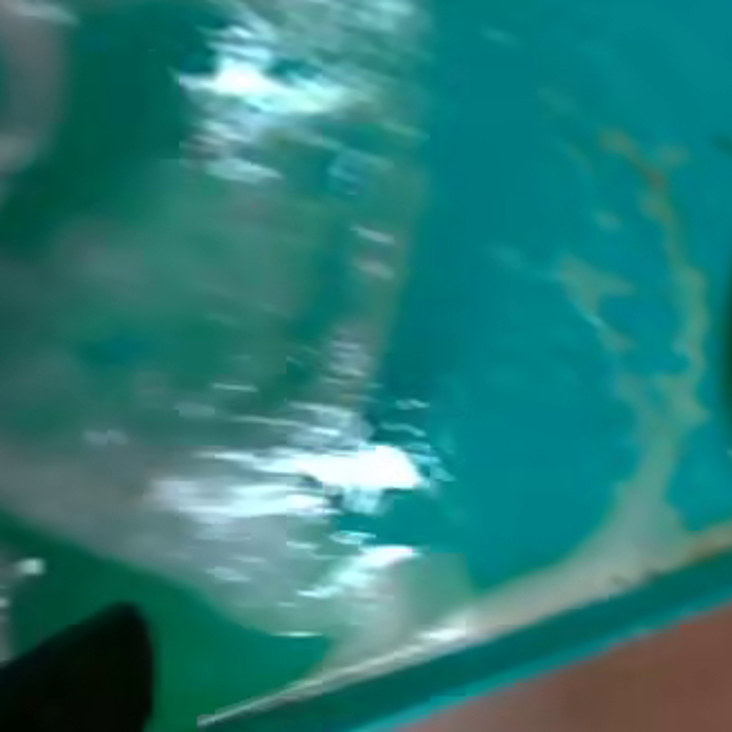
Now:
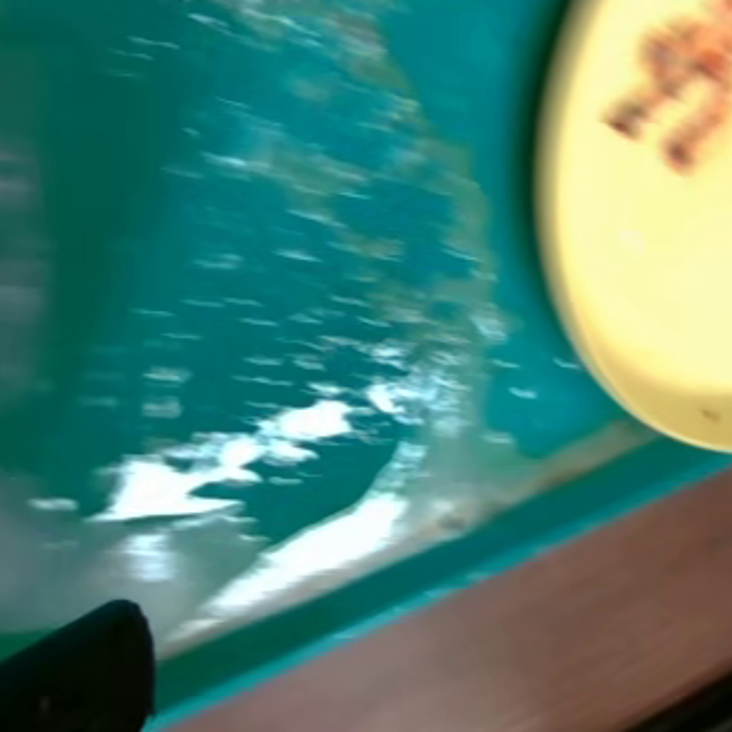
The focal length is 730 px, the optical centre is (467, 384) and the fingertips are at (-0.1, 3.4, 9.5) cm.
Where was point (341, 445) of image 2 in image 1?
[555, 505]
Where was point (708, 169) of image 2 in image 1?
out of view
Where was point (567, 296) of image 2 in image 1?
out of view
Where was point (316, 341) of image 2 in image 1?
[559, 413]
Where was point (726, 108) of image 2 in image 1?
out of view
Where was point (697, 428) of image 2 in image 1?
out of view
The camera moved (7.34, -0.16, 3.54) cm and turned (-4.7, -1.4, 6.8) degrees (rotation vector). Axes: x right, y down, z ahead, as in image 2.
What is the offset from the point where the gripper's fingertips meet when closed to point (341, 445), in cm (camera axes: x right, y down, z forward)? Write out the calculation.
In image 1: (555, 505)
Lens distortion: small
Corrected for the turn = (555, 505) rotated by (4.7, 1.4, -6.8) degrees = (582, 432)
Shift in x = 582 − 341 = 241 px
Pixels from centre = 582 − 467 = 115 px
Depth = (focal length × move right − pixels from centre × move ahead) / shift = (730 × 7.34 − 115 × 3.54) / 241 = (5358.2 − 407.1) / 241 = 4951.1 / 241 = 20.5 cm
Right of the camera = (x − centre x) × depth / focal length = (341 − 467) × 20.5 / 730 = -3.5 cm
Down from the camera = (y − centre y) × depth / focal length = (445 − 384) × 20.5 / 730 = 1.7 cm
Offset = (right, down, depth) − fingertips = (-3.5, 1.7, 20.5) − (-0.1, 3.4, 9.5) = (-3.4, -1.7, 11.0) cm
Is that point where the fingertips would close? no
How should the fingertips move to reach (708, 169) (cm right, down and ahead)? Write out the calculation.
In image 1: out of view, so can't triangulate
Depth ≈ 21.2 cm
Right of the camera = (x − centre x) × depth / focal length = (708 − 467) × 21.2 / 730 = 7.0 cm
Down from the camera = (y − centre y) × depth / focal length = (169 − 384) × 21.2 / 730 = -6.2 cm
Offset = (right, down, depth) − fingertips = (7.0, -6.2, 21.2) − (-0.1, 3.4, 9.5) = (7.1, -9.6, 11.7) cm
Is that point where the fingertips would close? no
